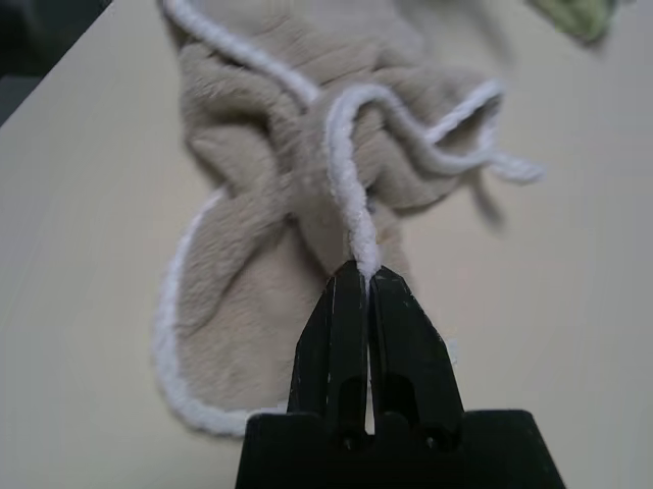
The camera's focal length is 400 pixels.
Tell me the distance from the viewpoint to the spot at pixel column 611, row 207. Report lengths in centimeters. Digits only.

30.5

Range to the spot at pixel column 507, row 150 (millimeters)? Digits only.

281

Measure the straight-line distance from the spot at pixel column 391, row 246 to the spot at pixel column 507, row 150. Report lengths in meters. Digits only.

0.144

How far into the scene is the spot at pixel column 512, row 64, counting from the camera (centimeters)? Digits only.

32.5

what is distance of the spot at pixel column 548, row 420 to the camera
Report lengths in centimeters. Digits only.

21.4

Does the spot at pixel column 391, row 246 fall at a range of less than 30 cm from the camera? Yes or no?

Yes.

